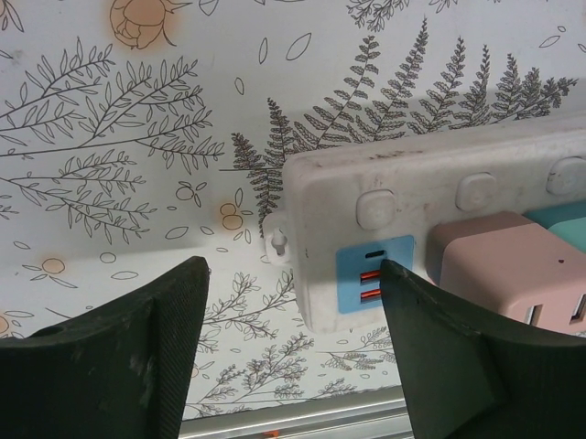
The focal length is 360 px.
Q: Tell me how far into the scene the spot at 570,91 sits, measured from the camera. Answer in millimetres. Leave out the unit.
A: 164
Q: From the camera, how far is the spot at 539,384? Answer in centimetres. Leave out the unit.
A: 5.2
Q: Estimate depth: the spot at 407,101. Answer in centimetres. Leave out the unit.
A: 15.1
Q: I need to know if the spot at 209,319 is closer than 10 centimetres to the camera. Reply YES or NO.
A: NO
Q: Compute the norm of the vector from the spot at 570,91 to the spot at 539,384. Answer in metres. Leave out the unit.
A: 0.168
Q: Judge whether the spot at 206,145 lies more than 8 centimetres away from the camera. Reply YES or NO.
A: YES
